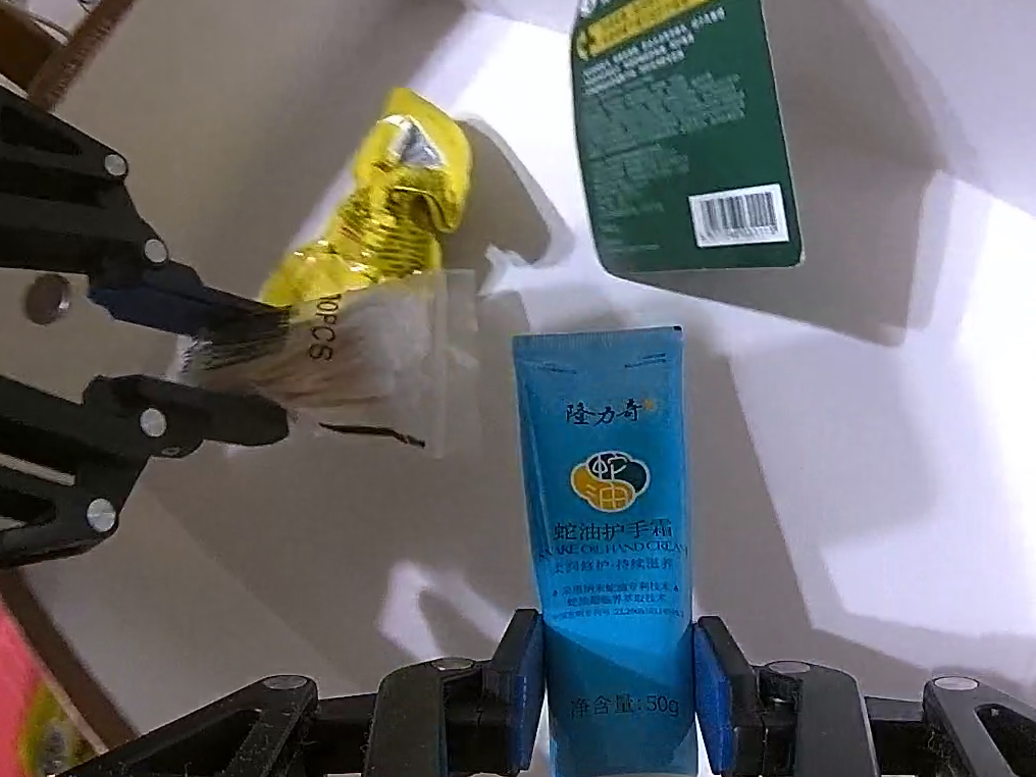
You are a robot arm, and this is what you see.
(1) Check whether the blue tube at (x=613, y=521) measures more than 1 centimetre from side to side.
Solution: yes
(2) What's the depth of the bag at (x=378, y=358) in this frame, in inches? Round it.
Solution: approximately 7 inches
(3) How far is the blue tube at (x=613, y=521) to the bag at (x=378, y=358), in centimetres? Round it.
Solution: approximately 8 centimetres
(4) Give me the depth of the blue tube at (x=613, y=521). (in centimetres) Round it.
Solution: approximately 15 centimetres
